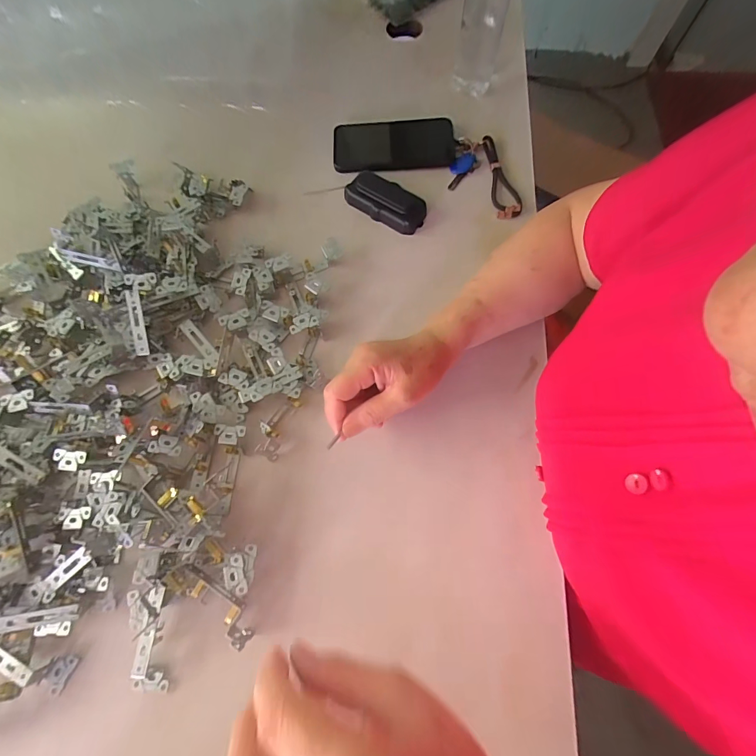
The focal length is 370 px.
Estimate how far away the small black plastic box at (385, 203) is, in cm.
48.6
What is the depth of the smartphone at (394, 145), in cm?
51.3
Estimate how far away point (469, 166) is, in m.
0.488
